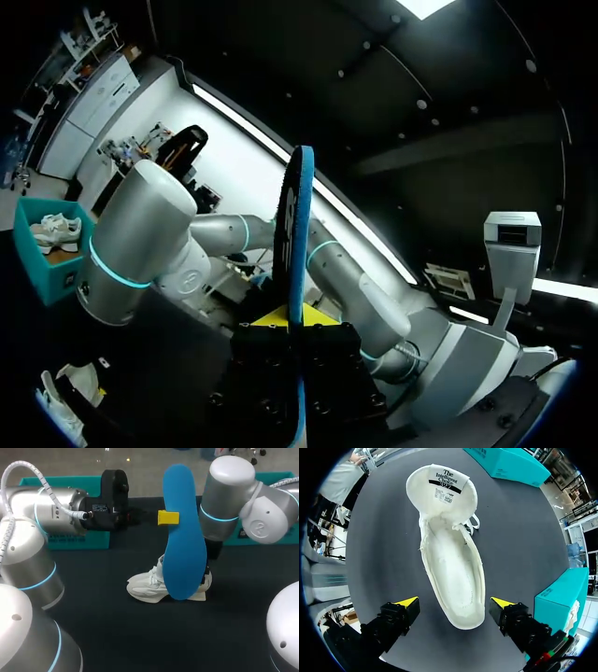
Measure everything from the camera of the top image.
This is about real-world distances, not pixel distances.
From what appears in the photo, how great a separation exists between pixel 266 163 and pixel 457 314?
4.950m

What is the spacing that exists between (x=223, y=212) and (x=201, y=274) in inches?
110.12

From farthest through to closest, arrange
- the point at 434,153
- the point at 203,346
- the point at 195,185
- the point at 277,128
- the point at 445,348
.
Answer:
1. the point at 277,128
2. the point at 195,185
3. the point at 434,153
4. the point at 203,346
5. the point at 445,348

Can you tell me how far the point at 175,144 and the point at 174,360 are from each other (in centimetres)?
230.8

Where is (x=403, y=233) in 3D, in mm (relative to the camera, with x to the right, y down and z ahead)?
(2174, 98, 3630)

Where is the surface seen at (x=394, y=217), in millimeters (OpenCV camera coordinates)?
(1905, -217, 3553)

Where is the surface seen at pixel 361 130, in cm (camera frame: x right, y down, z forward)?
(90.0, -139.1, 246.1)

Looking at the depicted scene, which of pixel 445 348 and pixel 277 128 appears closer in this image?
pixel 445 348

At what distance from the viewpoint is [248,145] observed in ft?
9.790

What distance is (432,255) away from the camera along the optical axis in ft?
11.907

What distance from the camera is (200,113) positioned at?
2.669 m

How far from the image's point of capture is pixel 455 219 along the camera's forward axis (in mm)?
2386

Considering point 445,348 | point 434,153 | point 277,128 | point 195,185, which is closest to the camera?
point 445,348

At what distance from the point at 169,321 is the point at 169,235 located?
706 millimetres

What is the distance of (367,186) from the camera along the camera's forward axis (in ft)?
10.927

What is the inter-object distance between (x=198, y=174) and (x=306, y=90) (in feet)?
6.764

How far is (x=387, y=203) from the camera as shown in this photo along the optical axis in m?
3.469

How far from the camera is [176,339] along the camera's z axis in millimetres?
552

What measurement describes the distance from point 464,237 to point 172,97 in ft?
18.600

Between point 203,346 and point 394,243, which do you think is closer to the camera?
point 203,346

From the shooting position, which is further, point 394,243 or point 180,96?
point 394,243

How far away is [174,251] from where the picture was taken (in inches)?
7.71

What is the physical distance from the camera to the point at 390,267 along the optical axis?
3.983 meters
